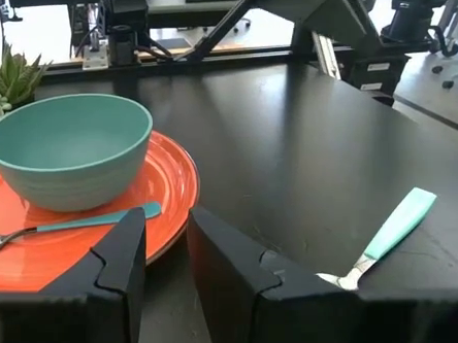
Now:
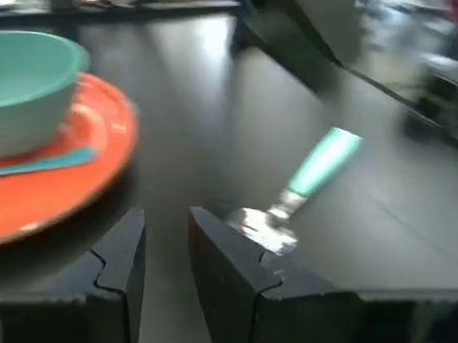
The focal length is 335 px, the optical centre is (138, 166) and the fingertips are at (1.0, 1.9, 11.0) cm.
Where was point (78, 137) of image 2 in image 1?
[143, 192]
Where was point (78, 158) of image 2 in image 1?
[144, 212]
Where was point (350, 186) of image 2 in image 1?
[431, 250]
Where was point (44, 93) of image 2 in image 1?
[116, 155]
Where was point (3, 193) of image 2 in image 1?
[77, 245]
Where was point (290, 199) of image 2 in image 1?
[362, 263]
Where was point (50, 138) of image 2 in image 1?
[118, 194]
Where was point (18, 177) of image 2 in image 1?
[90, 230]
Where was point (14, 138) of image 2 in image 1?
[87, 195]
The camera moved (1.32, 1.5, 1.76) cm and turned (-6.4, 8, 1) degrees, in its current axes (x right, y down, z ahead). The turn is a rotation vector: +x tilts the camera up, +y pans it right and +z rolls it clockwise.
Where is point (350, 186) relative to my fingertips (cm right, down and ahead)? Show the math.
Match in image 1: (431, 250)
Lens distortion: small
Without the rotation = (431, 250) rotated by (6.4, -8, -1) degrees = (353, 201)
Disparity in y = 201 - 186 = 15 px
Pixels from centre = 201 - 166 = 35 px
Depth = (focal length * move down - pixels from centre * move ahead) / disparity = (335 * 1.5 - 35 * 1.76) / 15 = (502.5 - 61.6) / 15 = 440.9 / 15 = 29.4 cm
Right of the camera ≈ 18.8 cm
Down from the camera ≈ 1.8 cm
From the fingertips = (right, down, depth) - fingertips = (18.8, 1.8, 29.4) - (1.0, 1.9, 11.0) = (17.8, -0.1, 18.4) cm
Between the fingers? no
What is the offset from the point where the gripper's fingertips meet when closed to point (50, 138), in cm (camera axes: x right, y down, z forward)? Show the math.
Match in image 1: (118, 194)
Lens distortion: small
Without the rotation = (118, 194) rotated by (6.4, -8, -1) degrees = (71, 157)
Disparity in x = 71 - 50 = 21 px
Pixels from centre = 71 - 138 = -67 px
Depth = (focal length * move right - pixels from centre * move ahead) / disparity = (335 * 1.32 - (-67) * 1.76) / 21 = (442.2 - (-117.92)) / 21 = 560.12 / 21 = 26.7 cm
Right of the camera = (x - centre x) * depth / focal length = (50 - 138) * 26.7 / 335 = -7.0 cm
Down from the camera = (y - centre y) * depth / focal length = (138 - 166) * 26.7 / 335 = -2.2 cm
From the fingertips = (right, down, depth) - fingertips = (-7.0, -2.2, 26.7) - (1.0, 1.9, 11.0) = (-8.0, -4.1, 15.7) cm
Between the fingers? no
